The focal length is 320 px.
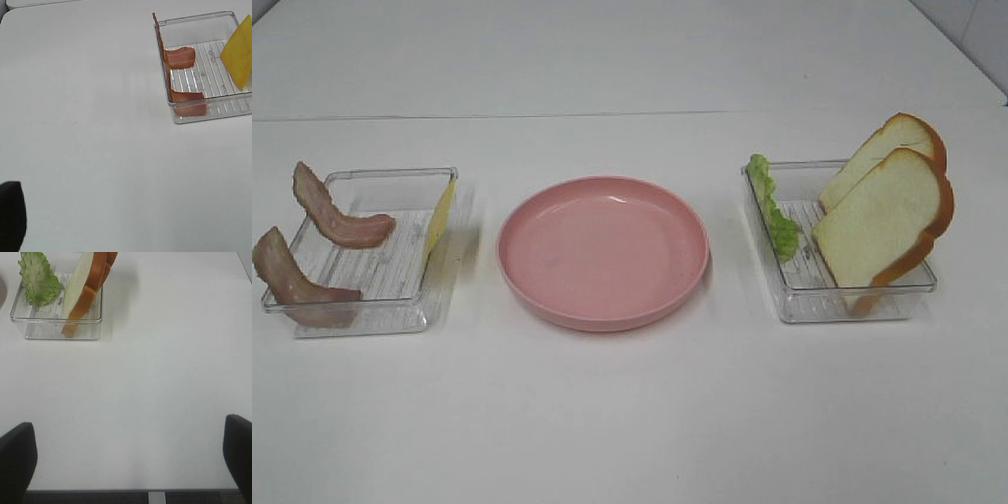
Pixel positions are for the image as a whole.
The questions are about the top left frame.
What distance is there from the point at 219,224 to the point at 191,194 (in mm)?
47

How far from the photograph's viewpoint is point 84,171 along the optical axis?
0.427 metres

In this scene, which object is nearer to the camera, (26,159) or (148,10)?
(26,159)

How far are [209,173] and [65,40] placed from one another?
0.381 metres

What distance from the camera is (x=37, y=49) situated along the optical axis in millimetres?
611

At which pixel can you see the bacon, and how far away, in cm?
[181,57], 52.9 cm

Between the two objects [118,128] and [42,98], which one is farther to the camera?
[42,98]

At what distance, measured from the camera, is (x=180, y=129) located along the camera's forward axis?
1.458ft

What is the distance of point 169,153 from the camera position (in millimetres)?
423

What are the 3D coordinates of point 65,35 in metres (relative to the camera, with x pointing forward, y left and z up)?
(0.625, 0.115, 0.173)

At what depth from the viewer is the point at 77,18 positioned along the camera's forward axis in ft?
2.157

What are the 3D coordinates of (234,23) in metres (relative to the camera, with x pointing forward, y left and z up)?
(0.504, -0.175, 0.165)

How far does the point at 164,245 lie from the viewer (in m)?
0.350

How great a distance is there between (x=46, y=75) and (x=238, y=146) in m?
0.339

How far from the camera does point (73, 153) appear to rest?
0.448m

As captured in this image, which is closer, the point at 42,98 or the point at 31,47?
the point at 42,98

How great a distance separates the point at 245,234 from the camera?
34.3cm

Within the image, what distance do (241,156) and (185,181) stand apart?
0.267ft
